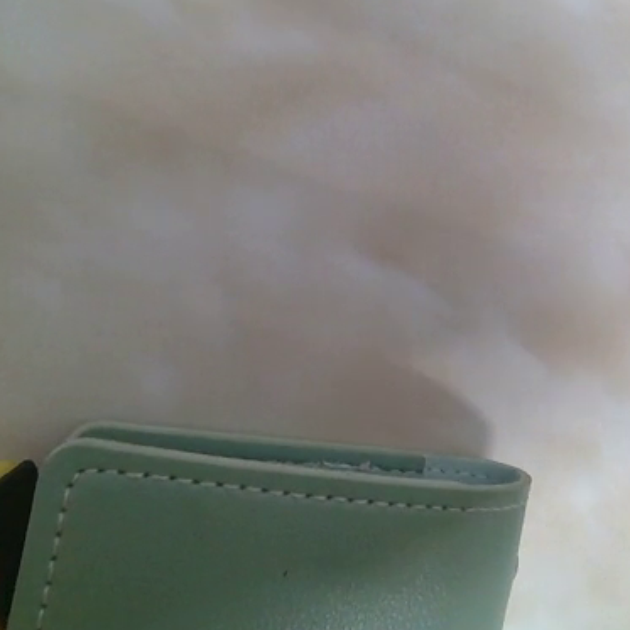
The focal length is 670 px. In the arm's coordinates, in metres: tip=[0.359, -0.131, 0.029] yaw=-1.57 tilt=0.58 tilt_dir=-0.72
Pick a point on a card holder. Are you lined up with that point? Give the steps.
Card holder: at (179, 544)
Where the gripper would land: (352, 504)
Offset right in the picture ~ -0.025 m
Offset up in the picture ~ 0.000 m
Picture right, in the arm's axes = (cos(yaw), sin(yaw)) = (cos(-1.57), sin(-1.57)) = (0.001, -1.000)
Picture up, in the arm's axes = (-sin(yaw), cos(yaw)) = (1.000, 0.001)
Move = offset right * picture right + offset up * picture up = -0.025 * (0.001, -1.000) + 0.000 * (1.000, 0.001) = (0.000, 0.025) m
New position = tip + move = (0.359, -0.131) + (0.000, 0.025) = (0.359, -0.106) m
Distance to move = sqrt(0.000**2 + 0.025**2) = 0.025 m
Lined up (within 0.02 m)? 0.025 >= 0.02, so no
